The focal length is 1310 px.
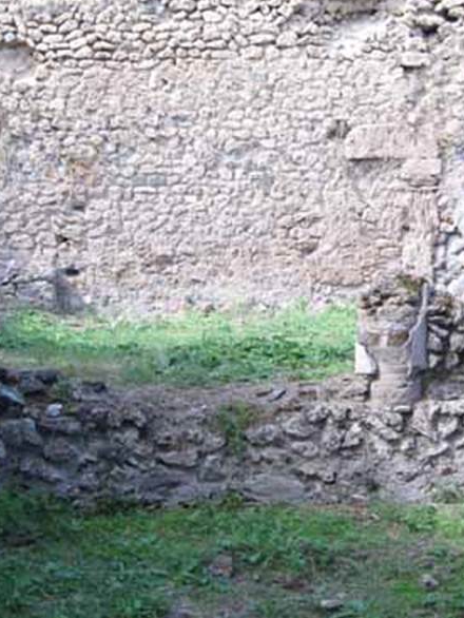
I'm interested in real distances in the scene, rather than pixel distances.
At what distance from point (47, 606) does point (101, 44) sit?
361 inches

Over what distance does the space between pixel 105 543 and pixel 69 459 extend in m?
0.88

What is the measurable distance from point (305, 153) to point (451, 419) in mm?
6471

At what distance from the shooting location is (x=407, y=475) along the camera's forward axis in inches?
299

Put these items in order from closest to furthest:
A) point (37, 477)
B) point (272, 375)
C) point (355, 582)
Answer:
1. point (355, 582)
2. point (37, 477)
3. point (272, 375)

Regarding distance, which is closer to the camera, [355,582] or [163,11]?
[355,582]

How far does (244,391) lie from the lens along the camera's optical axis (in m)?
8.11

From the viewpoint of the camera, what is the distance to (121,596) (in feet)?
18.3

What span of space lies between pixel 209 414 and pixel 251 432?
266 millimetres

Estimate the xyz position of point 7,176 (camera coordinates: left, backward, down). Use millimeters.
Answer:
(2347, -13666, -1387)

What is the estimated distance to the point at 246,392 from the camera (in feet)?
26.4

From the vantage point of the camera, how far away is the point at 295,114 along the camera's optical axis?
1369cm

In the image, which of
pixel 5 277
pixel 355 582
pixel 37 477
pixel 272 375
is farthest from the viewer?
pixel 5 277

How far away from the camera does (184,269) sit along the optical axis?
13669 mm

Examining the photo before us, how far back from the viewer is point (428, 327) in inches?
318

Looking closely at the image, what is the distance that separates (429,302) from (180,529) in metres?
2.38

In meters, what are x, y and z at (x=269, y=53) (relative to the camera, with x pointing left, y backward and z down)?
(-0.39, -13.71, -2.66)

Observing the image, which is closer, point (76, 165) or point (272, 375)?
point (272, 375)

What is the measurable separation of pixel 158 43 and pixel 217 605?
9.10 m

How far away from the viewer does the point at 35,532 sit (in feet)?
21.6

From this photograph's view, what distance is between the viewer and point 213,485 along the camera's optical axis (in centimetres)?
733

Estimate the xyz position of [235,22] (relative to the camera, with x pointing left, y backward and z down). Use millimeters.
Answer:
(-38, -13672, -2979)

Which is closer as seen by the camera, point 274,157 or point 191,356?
point 191,356
